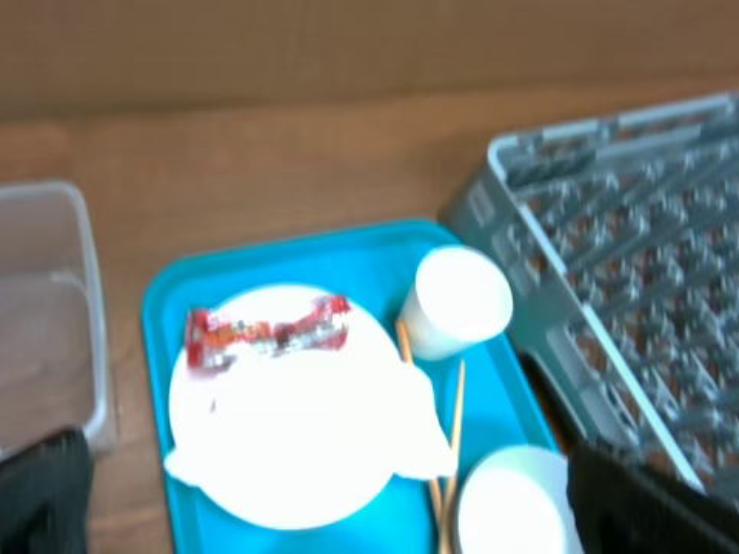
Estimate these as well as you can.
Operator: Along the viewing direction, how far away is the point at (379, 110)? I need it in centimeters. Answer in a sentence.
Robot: Seen from the camera, the point at (379, 110) lies at a depth of 58.4 centimeters.
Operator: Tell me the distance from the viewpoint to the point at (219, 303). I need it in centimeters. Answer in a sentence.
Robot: The distance between the lens and the point at (219, 303) is 42.5 centimeters.
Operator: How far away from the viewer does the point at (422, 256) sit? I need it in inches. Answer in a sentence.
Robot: The depth of the point at (422, 256) is 19.6 inches.
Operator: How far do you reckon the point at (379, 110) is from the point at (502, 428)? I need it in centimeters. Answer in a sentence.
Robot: The segment joining the point at (379, 110) and the point at (502, 428) has a length of 37.1 centimeters.
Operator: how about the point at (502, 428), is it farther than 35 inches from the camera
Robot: no
